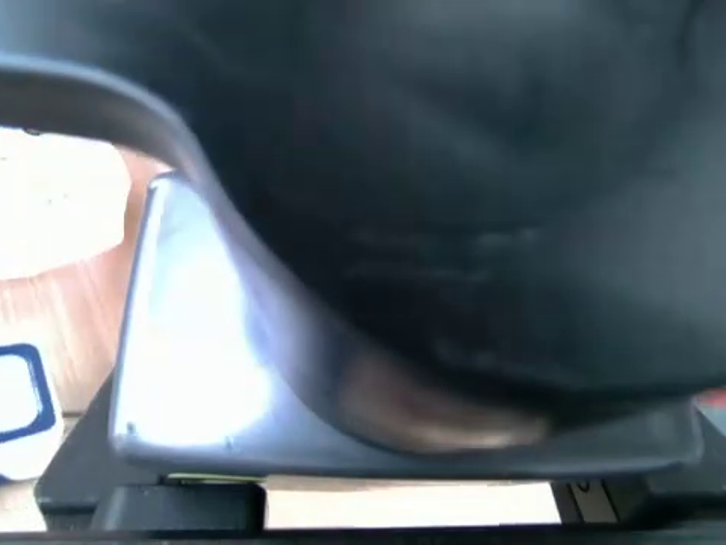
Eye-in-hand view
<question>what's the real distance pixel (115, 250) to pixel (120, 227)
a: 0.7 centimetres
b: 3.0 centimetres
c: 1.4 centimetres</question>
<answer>b: 3.0 centimetres</answer>
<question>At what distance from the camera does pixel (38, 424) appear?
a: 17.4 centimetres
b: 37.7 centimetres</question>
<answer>b: 37.7 centimetres</answer>
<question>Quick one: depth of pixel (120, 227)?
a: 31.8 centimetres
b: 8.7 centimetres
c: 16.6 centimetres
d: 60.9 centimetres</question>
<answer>d: 60.9 centimetres</answer>
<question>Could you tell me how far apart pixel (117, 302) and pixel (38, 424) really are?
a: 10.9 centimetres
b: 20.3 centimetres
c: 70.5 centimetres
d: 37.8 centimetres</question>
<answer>b: 20.3 centimetres</answer>
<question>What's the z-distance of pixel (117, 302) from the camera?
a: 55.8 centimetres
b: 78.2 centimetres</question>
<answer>a: 55.8 centimetres</answer>
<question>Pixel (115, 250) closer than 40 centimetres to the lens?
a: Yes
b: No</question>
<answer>b: No</answer>
